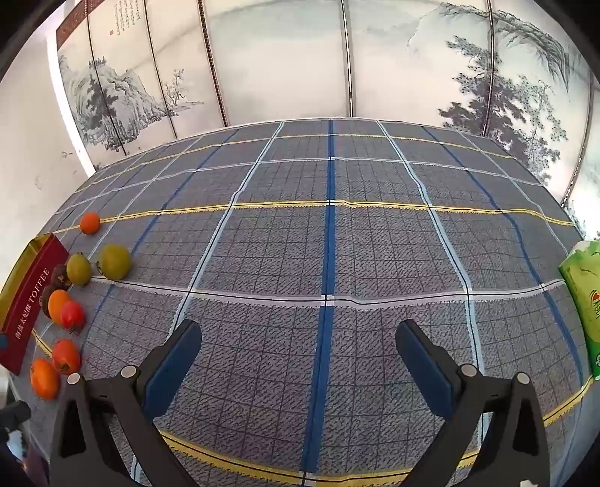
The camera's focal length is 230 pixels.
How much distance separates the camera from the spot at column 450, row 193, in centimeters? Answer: 21.8cm
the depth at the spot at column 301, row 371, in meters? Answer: 0.117m
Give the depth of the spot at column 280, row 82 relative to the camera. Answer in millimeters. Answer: 655mm
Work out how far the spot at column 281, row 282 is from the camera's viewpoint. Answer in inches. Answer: 6.4in
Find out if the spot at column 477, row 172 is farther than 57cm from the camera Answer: no
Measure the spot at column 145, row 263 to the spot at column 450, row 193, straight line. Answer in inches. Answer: 13.3in
